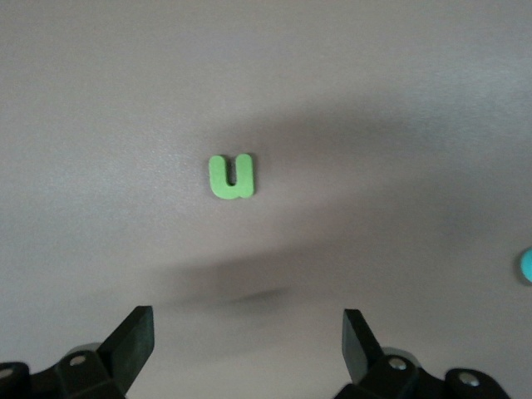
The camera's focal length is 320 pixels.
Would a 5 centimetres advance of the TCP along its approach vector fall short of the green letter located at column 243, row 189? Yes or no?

No.

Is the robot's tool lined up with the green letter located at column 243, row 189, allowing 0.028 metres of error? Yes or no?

No.

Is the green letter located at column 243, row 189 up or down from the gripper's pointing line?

Up.

